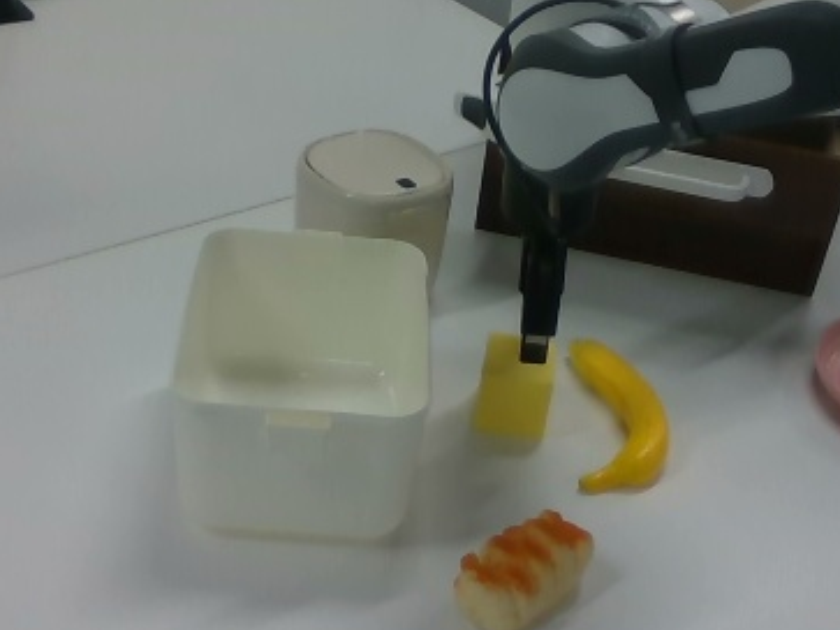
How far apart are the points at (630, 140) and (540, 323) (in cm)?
26.4
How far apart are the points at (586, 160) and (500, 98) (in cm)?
7.1
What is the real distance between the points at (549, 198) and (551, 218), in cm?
1.7
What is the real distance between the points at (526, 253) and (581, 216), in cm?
5.8
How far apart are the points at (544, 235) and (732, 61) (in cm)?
30.9
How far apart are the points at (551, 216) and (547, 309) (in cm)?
6.9
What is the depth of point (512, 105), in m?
0.880
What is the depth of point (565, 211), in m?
1.047
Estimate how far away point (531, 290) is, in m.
1.051
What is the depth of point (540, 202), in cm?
104.5
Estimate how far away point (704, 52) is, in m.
0.781
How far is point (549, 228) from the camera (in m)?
1.055
